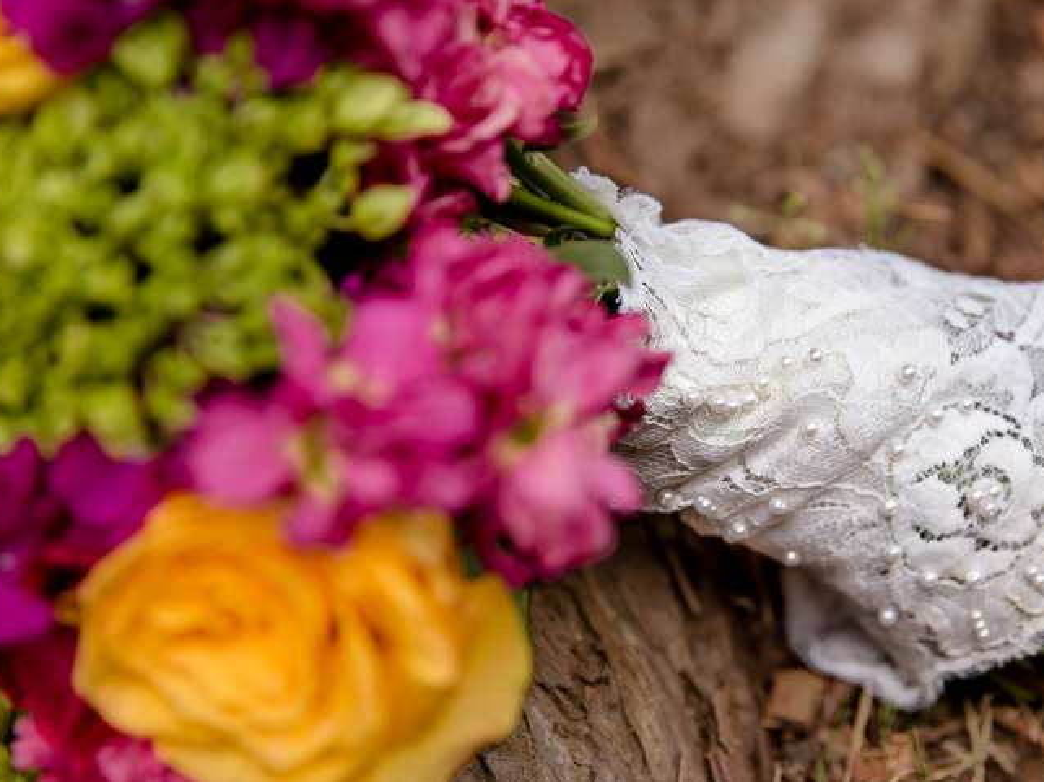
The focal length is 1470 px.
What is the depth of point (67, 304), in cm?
20.8
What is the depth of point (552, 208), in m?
0.28
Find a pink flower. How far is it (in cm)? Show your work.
Pixel: (448, 407)
Edge pixels: (191, 436), (656, 384)
Size in the image = sqrt((656 - 191)^2 + (436 - 384)^2) = 468 px
Real size ≈ 6.4 cm
Distance from the camera = focal length * real size / size in the image = 1470 * 6.4 / 468 = 20.1 cm
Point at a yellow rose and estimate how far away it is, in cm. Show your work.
Pixel: (301, 660)
Edge pixels: (80, 625), (522, 696)
Size in the image = sqrt((522 - 80)^2 + (696 - 625)^2) = 448 px
Real size ≈ 6.4 cm
Distance from the camera = focal length * real size / size in the image = 1470 * 6.4 / 448 = 21.0 cm
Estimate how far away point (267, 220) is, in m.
0.21
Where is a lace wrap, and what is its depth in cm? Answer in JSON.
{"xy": [896, 436], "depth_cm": 28.6}
